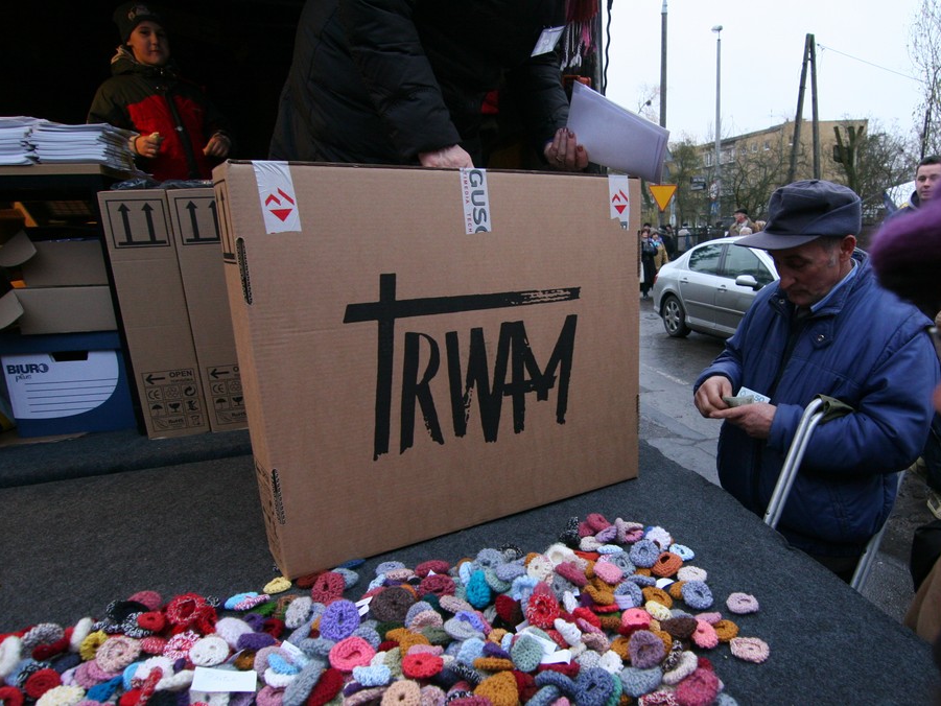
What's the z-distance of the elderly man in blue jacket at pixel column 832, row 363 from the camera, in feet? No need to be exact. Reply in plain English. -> I'd say 5 ft.
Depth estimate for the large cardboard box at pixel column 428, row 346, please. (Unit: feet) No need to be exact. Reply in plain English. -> The depth is 4 ft.
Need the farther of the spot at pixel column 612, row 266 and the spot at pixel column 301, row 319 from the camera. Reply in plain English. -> It's the spot at pixel column 612, row 266.
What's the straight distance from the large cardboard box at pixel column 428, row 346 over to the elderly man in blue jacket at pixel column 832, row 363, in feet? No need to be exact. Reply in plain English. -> 3 ft or so.
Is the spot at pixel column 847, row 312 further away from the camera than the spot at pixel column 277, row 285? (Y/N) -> Y.
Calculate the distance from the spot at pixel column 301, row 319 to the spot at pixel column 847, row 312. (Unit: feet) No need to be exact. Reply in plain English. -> The distance is about 4 ft.
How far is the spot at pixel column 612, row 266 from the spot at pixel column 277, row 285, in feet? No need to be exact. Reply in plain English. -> They're about 2 ft apart.
